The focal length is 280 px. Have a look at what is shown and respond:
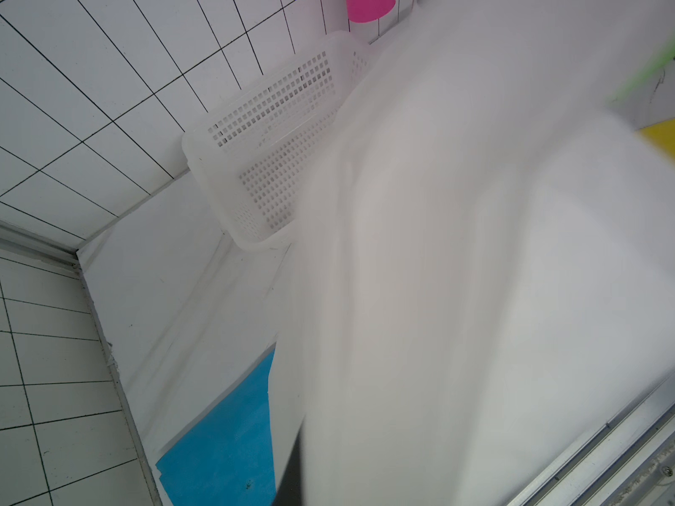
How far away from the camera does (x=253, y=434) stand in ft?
1.341

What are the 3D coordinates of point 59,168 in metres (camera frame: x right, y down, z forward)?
(-0.454, -0.130, 0.438)

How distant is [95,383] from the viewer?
457 mm

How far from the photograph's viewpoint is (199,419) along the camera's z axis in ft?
1.393

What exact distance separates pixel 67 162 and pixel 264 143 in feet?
1.076

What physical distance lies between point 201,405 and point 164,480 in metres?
0.102

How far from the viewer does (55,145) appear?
16.39 inches

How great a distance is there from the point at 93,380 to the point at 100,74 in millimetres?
459

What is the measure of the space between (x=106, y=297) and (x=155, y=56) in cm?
40.1

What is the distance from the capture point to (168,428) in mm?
424

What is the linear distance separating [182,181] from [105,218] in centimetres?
16.3

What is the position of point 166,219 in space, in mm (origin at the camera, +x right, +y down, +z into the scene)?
(-337, -63, 541)

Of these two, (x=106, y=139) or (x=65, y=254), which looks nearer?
(x=106, y=139)

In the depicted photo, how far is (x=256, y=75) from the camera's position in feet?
1.810

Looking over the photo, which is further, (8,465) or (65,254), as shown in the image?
(65,254)

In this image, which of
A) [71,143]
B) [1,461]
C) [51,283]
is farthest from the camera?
[51,283]

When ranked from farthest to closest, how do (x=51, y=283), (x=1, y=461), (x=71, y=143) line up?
(x=51, y=283), (x=71, y=143), (x=1, y=461)

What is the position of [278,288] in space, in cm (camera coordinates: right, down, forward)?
(-10.0, 5.6, 47.5)

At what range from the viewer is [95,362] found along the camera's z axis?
0.476 meters

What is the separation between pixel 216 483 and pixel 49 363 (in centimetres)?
32.0

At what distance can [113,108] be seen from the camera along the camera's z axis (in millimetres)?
440

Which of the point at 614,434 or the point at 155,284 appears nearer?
the point at 614,434

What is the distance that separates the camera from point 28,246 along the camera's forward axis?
1.565 feet
